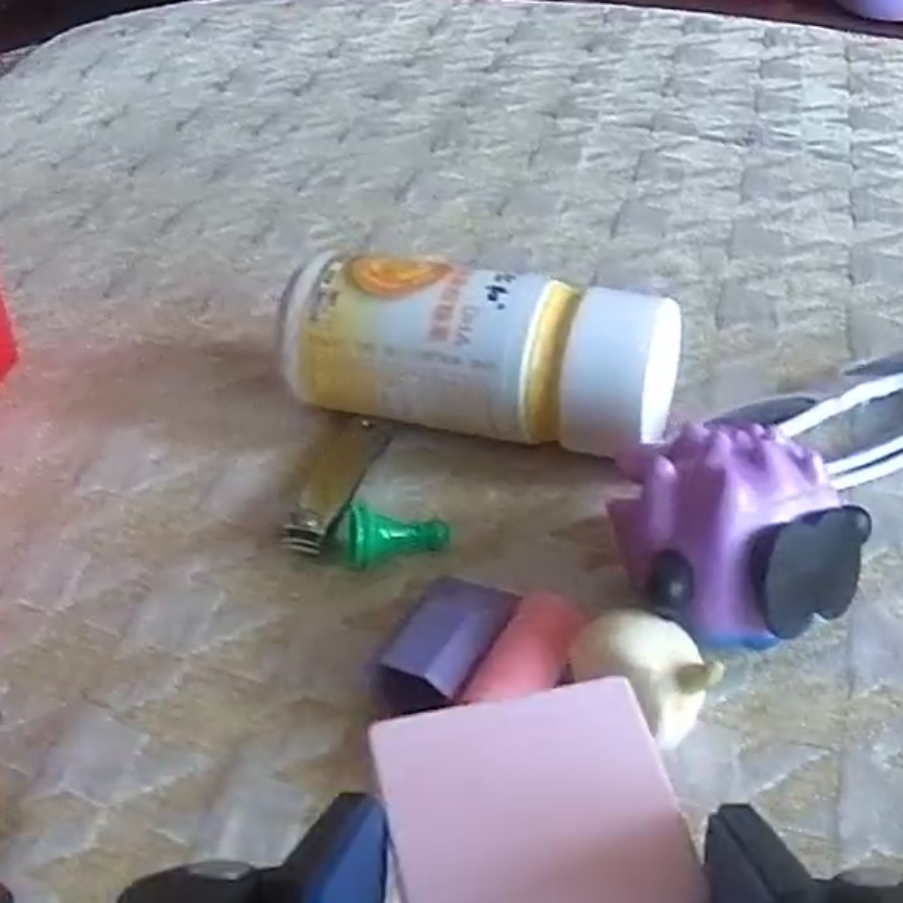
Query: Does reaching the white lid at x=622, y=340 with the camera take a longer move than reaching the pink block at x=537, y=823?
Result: yes
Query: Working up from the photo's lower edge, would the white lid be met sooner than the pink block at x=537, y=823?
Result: no
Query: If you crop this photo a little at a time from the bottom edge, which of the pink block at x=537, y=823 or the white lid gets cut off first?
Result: the pink block
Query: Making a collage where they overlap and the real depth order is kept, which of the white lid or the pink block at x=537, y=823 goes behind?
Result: the white lid
